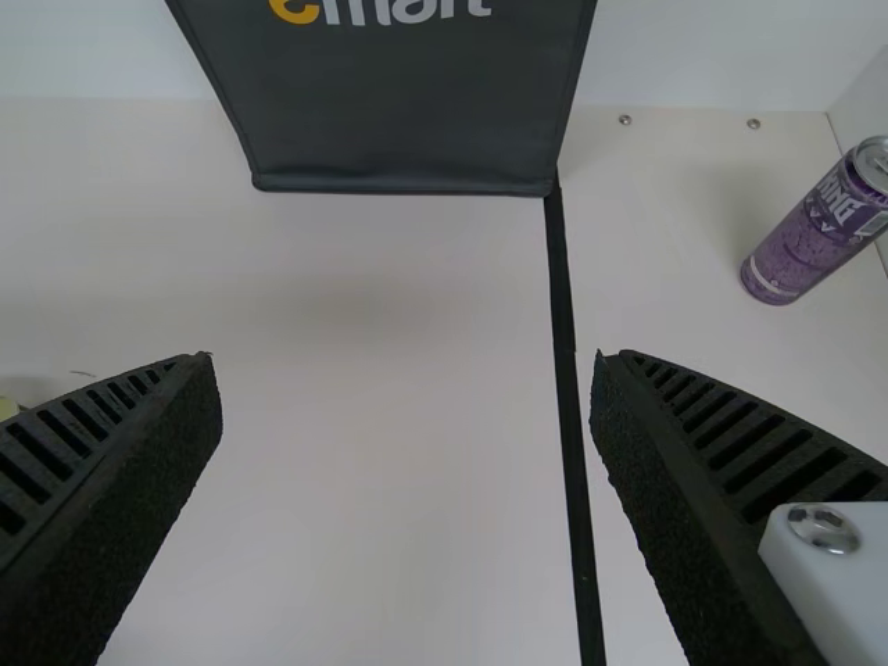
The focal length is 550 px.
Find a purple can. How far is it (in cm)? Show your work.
Pixel: (840, 218)
Endpoints: (803, 200), (858, 252)
Size in pixels = sqrt((858 - 803)**2 + (252 - 200)**2) = 76 px
True size ~ 5.6 cm
Distance from the camera = focal length * true size / size in pixels = 550 * 5.6 / 76 = 40.5 cm
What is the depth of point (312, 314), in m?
0.483
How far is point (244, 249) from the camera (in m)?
0.508
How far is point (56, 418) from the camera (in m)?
0.085
